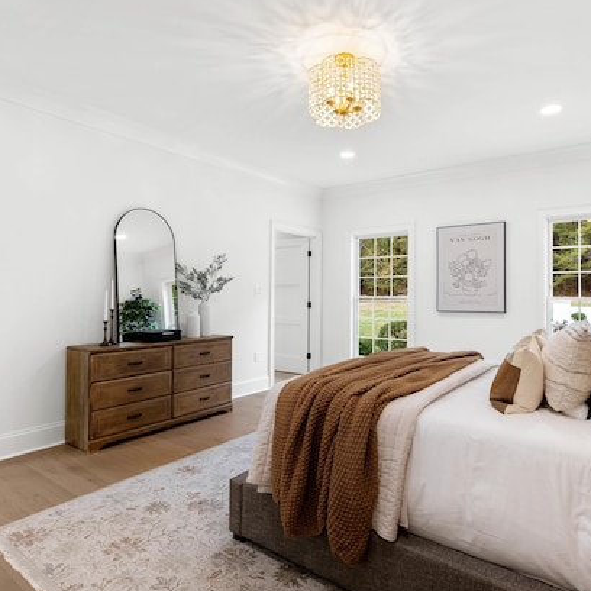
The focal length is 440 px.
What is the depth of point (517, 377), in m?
1.667
